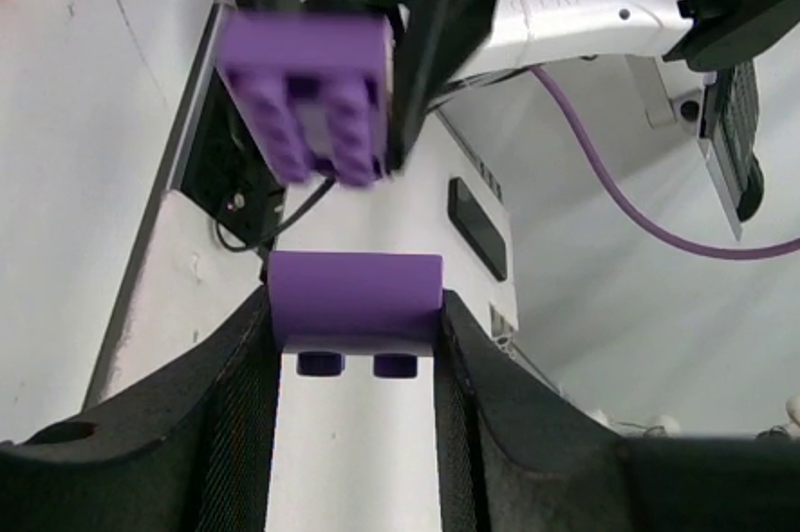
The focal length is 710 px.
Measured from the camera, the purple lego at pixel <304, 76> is 13 centimetres away.
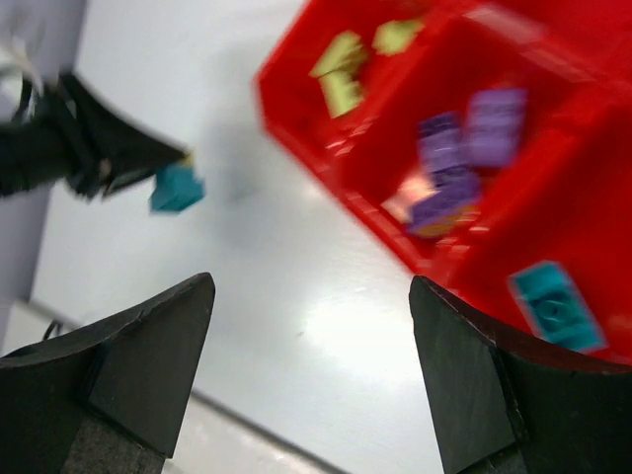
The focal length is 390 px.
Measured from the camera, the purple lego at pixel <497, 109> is 29 centimetres away.
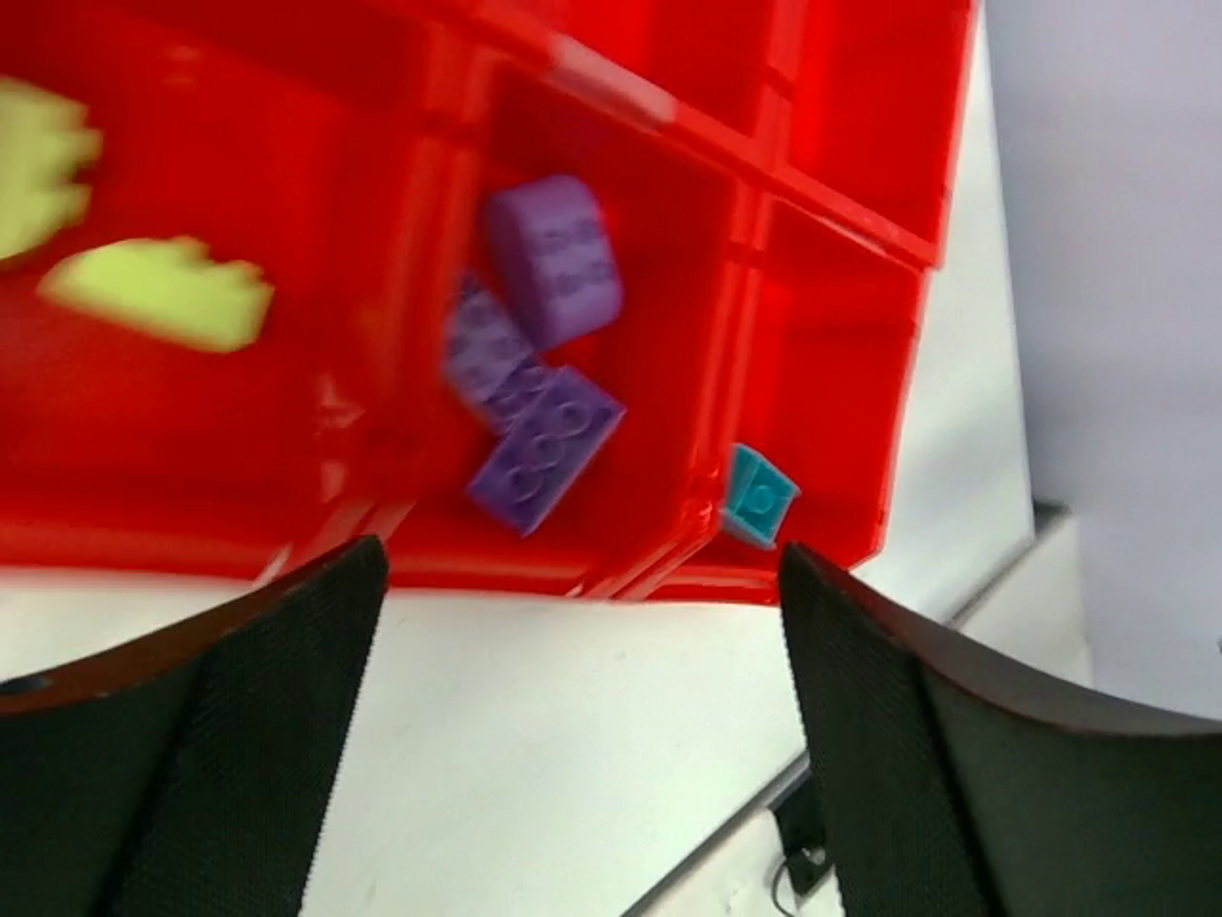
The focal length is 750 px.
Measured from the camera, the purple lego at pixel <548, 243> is 28 centimetres away.
